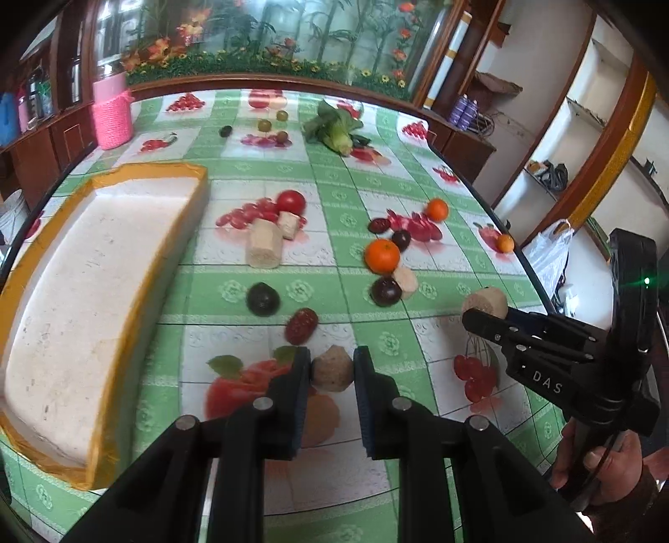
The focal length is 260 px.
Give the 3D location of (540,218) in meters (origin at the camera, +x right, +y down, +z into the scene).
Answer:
(1.129, -0.373, 1.000)

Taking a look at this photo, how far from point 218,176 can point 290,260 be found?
165 millimetres

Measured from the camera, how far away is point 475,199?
453 mm

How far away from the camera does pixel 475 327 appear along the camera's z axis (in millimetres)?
174

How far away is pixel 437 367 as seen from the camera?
20.4cm

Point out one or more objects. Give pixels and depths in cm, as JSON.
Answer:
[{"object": "fruit-strewn table", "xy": [334, 176], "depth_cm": 34.5}]

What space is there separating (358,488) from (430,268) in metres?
0.237

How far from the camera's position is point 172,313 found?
173 mm

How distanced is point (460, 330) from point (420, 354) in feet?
0.206

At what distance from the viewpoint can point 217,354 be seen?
0.544 feet

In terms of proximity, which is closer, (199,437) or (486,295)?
(199,437)

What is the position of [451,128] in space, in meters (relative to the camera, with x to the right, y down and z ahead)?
(0.677, -0.891, 1.119)

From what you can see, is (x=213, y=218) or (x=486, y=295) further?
(x=213, y=218)

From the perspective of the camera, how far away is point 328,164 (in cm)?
36.3

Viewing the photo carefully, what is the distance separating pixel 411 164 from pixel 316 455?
0.514m

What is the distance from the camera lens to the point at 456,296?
0.870 ft

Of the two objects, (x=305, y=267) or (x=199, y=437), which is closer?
(x=199, y=437)

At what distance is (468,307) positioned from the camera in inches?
7.43
